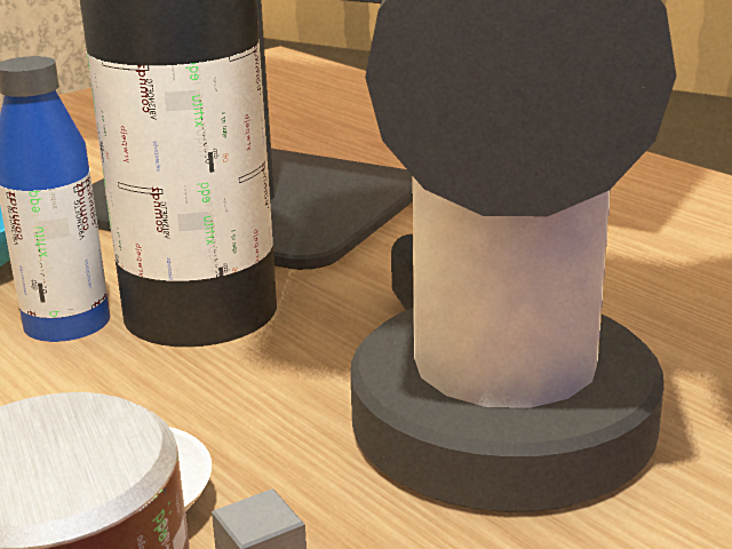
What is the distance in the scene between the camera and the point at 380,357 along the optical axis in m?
0.513

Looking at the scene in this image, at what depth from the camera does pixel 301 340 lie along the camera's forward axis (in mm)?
602

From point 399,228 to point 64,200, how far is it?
242 millimetres

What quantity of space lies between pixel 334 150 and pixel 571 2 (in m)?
0.516

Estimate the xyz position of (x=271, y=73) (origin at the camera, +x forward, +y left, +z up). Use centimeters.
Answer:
(109.8, 9.4, 20.0)

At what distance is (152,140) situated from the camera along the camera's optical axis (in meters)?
0.548

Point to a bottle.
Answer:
(47, 206)

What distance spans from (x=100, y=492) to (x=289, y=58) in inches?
35.24

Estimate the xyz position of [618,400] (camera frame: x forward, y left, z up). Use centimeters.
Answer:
(47.3, -10.9, -5.5)

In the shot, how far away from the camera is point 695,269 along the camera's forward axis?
66.9 cm

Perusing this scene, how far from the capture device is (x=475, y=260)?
0.445m

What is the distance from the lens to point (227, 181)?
0.566 m

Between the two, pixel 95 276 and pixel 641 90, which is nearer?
pixel 641 90

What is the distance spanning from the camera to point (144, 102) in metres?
0.540

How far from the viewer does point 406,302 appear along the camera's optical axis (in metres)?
0.612

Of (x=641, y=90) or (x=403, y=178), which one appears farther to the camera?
(x=403, y=178)

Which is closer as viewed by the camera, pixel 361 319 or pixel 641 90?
pixel 641 90

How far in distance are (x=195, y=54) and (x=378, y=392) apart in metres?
0.187
